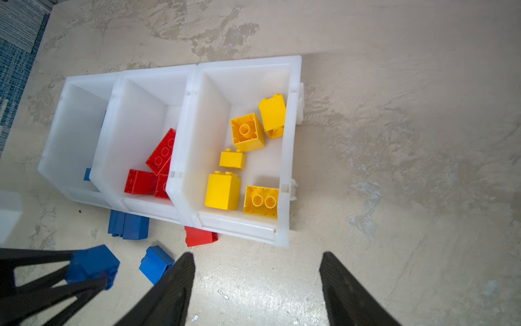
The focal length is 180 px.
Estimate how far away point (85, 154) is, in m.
0.31
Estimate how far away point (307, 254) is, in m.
0.22
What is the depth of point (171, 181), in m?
0.20
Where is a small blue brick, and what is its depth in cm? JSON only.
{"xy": [95, 263], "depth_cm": 21.3}
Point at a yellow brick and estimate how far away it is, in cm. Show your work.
Position in the image: (223, 189)
Endpoints: (207, 188), (239, 192)
Apparent size = √((239 - 207)² + (192 - 188)²) = 32 px
Physical size ≈ 4.1 cm
Distance = focal length · physical size / apparent size = 180 · 4.1 / 32 = 23.1 cm
